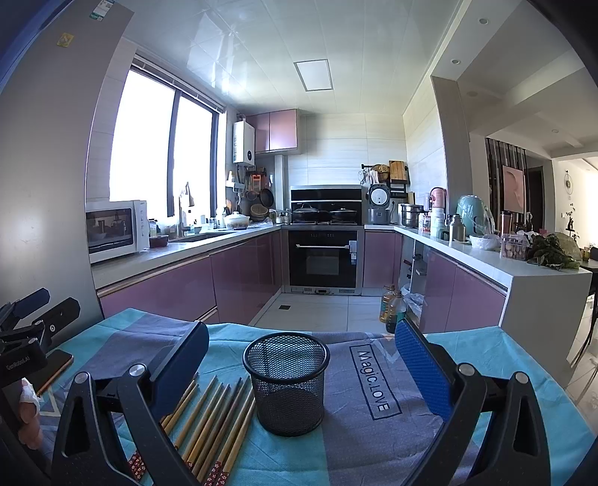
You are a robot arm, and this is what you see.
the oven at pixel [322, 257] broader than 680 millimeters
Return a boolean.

True

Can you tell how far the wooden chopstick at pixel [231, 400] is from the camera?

246 millimeters.

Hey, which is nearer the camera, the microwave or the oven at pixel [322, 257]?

The microwave.

